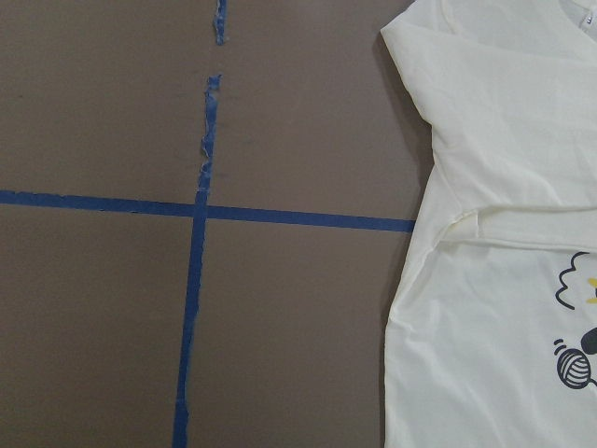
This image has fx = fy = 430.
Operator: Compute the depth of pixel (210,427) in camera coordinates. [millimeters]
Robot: 301
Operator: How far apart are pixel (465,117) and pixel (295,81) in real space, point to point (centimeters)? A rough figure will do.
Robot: 15
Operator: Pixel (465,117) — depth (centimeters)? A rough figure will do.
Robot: 38
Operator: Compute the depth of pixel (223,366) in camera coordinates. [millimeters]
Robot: 311
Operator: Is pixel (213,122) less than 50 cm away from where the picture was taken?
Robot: yes
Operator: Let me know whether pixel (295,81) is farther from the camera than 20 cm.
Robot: yes
